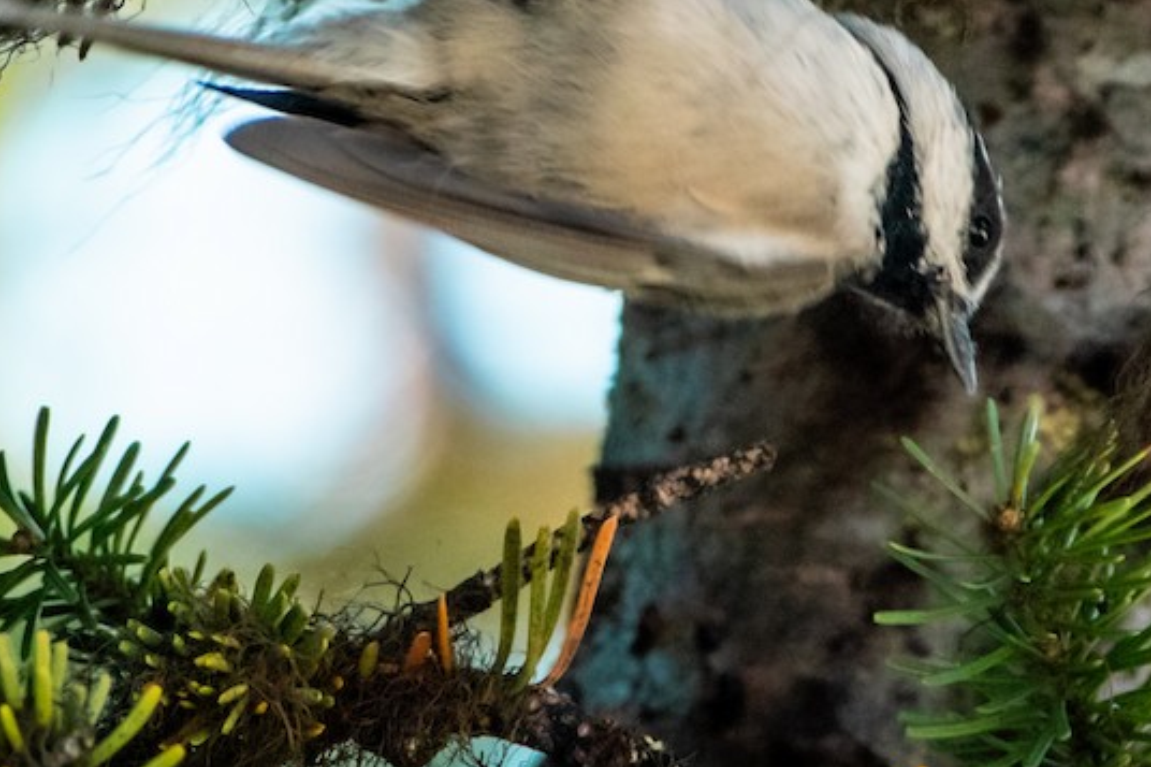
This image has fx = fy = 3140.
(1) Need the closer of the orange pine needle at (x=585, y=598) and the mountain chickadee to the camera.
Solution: the orange pine needle
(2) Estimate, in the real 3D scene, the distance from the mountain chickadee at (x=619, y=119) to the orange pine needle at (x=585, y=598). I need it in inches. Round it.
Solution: 4 in
